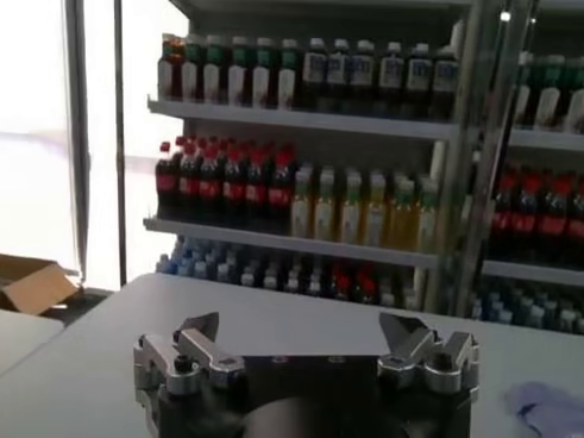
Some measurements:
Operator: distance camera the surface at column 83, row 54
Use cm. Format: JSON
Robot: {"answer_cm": 174.7}
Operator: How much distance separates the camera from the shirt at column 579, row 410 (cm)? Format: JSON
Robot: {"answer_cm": 43.3}
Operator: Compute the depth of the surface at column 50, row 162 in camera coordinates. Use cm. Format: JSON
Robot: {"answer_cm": 189.6}
